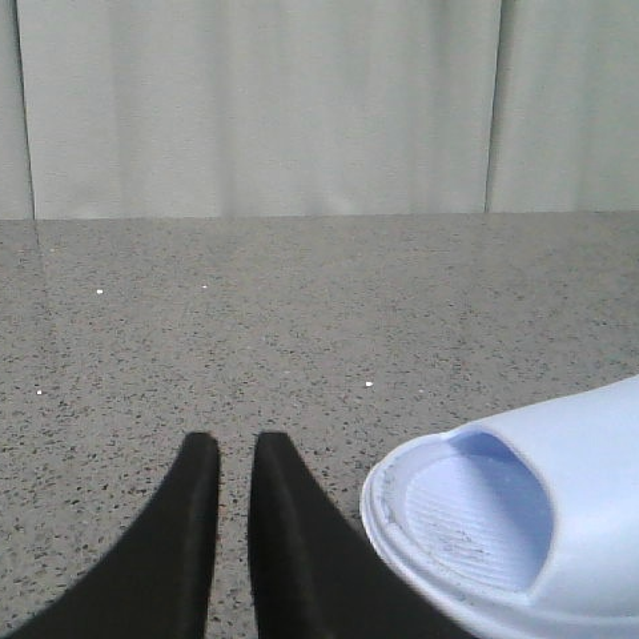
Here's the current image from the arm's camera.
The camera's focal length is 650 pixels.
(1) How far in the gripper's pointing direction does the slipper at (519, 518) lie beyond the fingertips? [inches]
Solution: 3.2 inches
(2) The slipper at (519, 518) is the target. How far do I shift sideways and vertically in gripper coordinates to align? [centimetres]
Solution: 9.5 centimetres to the right; 7.5 centimetres down
